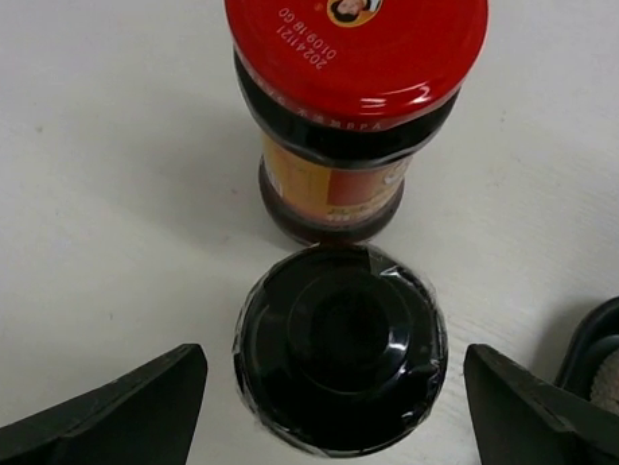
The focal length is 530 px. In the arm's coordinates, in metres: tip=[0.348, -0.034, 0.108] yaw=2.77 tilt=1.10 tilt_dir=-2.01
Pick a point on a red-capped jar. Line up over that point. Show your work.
Red-capped jar: at (355, 49)
Going straight down, the gripper lands at: (312, 377)
Gap right in the image ≈ 0.001 m
Gap up in the image ≈ 0.069 m
Image right, in the arm's axes = (cos(yaw), sin(yaw)) = (cos(2.77), sin(2.77)) = (-0.932, 0.363)
Image up, in the arm's axes = (-sin(yaw), cos(yaw)) = (-0.363, -0.932)
Move = gap right × image right + gap up × image up = 0.001 × (-0.932, 0.363) + 0.069 × (-0.363, -0.932) = (-0.026, -0.064) m
Goal = tip + move = (0.348, -0.034) + (-0.026, -0.064) = (0.322, -0.098) m
Distance to move = √((-0.026)² + (-0.064)²) = 0.069 m
Lined up already (within 0.02 m)? 0.069 ≥ 0.02, so no
